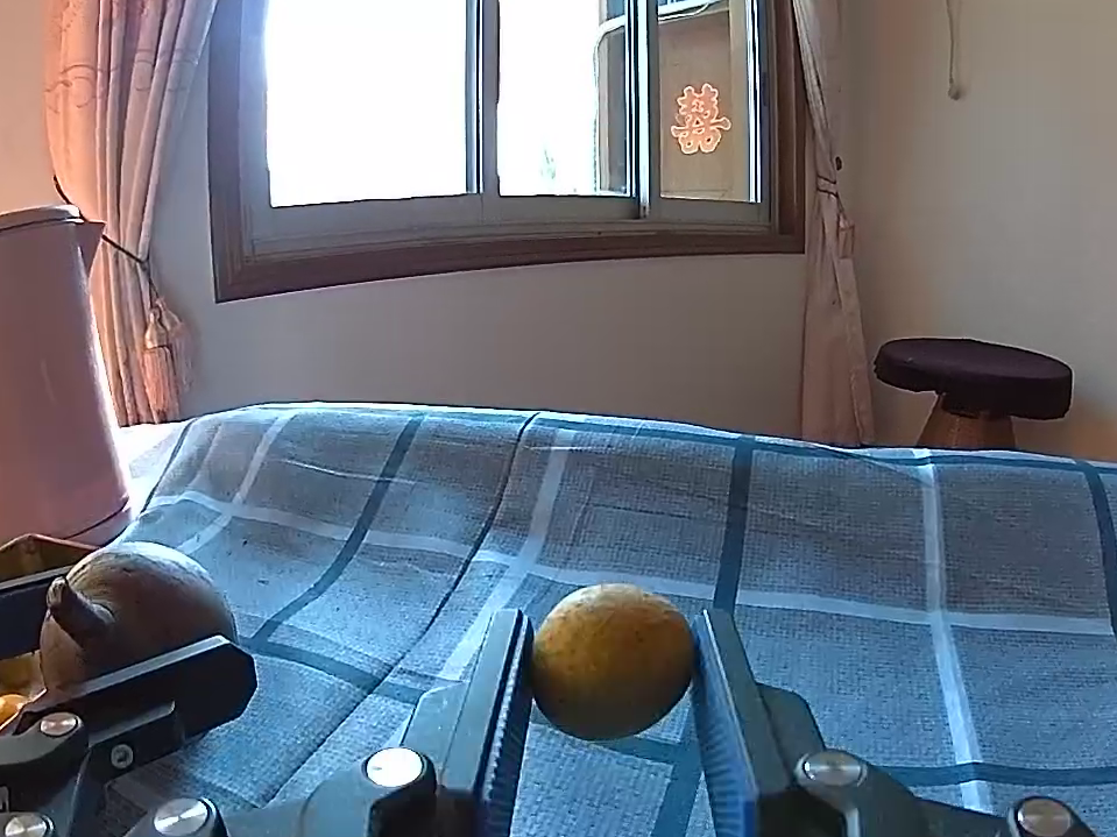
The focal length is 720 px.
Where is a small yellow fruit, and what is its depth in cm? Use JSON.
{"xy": [612, 654], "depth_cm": 10.5}
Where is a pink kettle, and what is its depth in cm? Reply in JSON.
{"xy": [29, 460], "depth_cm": 35.3}
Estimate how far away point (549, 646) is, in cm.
10.9
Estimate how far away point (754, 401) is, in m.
2.269
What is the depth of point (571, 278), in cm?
163.6
